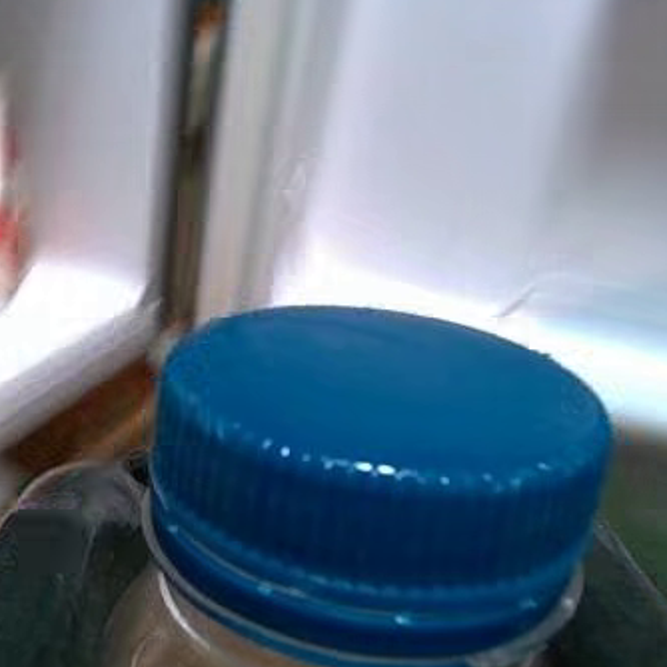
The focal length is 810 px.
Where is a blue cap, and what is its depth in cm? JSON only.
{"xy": [376, 478], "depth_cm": 5.5}
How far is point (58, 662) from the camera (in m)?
0.06
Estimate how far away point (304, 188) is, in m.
0.43
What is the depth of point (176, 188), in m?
0.47
